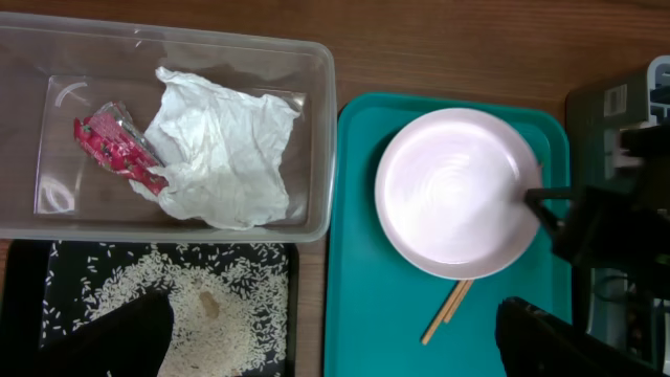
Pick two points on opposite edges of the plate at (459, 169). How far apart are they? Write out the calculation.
True size ≈ 19.7 cm
Edges: (453, 278), (461, 109)
Apparent size = √((461 - 453)² + (278 - 109)²) = 169 px
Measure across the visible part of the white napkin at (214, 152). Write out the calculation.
True size ≈ 14.6 cm
Edges: (146, 136), (277, 168)
Apparent size = √((277 - 146)² + (168 - 136)²) = 135 px
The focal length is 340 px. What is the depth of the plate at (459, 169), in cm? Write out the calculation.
Distance = focal length × true size / apparent size = 340 × 19.7 / 169 = 39.6 cm
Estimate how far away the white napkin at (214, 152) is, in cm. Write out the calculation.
Distance = focal length × true size / apparent size = 340 × 14.6 / 135 = 36.8 cm
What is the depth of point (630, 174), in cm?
37.3
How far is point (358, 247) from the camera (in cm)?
40.1
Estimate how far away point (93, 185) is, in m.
0.367
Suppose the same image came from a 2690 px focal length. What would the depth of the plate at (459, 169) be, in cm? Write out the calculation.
Distance = focal length × true size / apparent size = 2690 × 19.7 / 169 = 313.6 cm
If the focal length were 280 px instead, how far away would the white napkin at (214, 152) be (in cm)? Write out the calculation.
Distance = focal length × true size / apparent size = 280 × 14.6 / 135 = 30.3 cm
